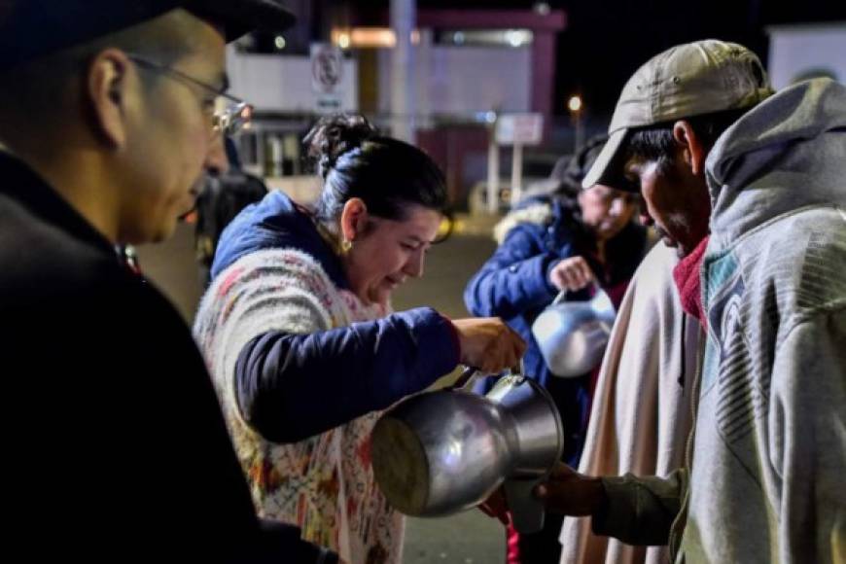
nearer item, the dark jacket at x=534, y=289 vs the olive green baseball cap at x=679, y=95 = olive green baseball cap
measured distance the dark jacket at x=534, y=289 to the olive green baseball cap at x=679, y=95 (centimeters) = 86
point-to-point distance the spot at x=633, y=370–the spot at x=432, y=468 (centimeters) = 64
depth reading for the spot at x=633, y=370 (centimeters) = 187
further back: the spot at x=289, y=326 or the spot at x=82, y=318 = spot at x=289, y=326
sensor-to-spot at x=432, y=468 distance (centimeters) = 131
